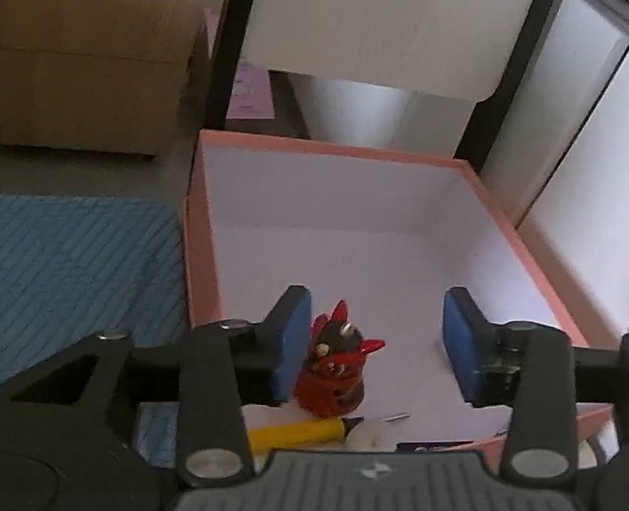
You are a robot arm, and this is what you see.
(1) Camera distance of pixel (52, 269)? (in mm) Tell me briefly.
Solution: From the lens, pixel (52, 269) is about 498 mm away.
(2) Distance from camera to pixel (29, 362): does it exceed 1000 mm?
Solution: no
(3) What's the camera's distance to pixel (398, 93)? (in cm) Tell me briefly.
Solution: From the lens, pixel (398, 93) is about 95.3 cm away.
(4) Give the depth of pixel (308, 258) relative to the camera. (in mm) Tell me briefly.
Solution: The distance from the camera to pixel (308, 258) is 615 mm.
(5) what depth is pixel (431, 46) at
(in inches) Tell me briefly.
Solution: Pixel (431, 46) sits 21.4 in from the camera.
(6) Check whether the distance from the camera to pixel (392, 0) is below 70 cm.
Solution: yes
